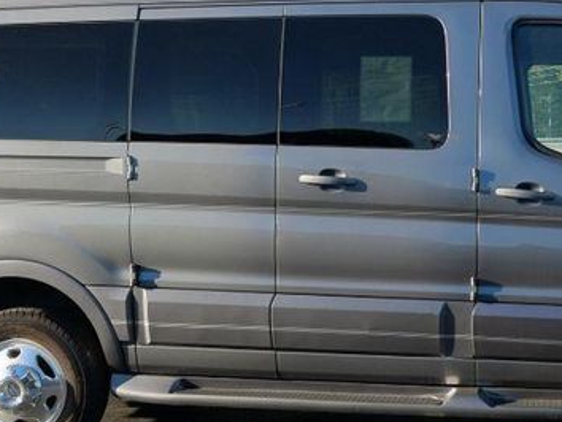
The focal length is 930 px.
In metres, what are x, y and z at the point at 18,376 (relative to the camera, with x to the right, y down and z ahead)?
(-1.26, 0.81, 4.69)

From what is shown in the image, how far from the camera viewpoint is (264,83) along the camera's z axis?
4415 mm

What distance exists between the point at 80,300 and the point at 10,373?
20.7 inches

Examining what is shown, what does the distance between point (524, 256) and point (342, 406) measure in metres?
1.08

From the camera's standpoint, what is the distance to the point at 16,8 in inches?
189

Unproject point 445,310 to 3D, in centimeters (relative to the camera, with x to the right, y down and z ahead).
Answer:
(74, 45, 410)

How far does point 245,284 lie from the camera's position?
14.3 ft

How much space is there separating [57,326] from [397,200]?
1.80 meters

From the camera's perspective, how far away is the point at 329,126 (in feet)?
14.1

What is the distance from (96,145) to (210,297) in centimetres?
91

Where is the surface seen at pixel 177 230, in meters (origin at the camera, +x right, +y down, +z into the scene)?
(-0.48, 0.10, 4.43)

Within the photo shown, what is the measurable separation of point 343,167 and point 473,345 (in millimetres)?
999

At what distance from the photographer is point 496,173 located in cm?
404

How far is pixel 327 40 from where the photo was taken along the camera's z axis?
14.3 ft

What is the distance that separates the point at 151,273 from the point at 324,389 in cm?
99

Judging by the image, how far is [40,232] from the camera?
4602mm

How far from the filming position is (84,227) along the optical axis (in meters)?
4.55

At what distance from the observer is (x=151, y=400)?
4.51 m
